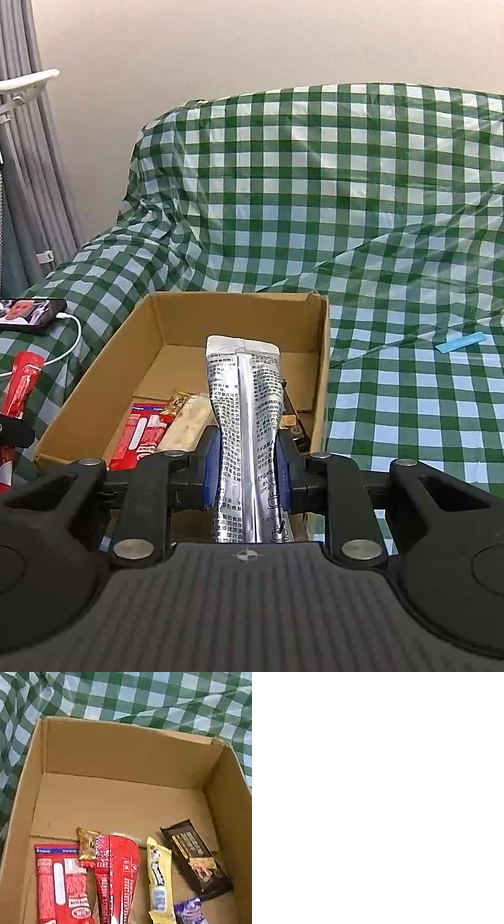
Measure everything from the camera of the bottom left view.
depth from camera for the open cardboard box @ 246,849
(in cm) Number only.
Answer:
40.5
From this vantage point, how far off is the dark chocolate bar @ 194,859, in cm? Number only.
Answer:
43.1
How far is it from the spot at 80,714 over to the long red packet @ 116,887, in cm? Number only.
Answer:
60.3
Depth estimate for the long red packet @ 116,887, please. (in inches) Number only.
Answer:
5.6
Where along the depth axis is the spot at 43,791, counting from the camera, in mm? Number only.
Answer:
496
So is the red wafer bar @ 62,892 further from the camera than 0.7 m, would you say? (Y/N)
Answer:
N
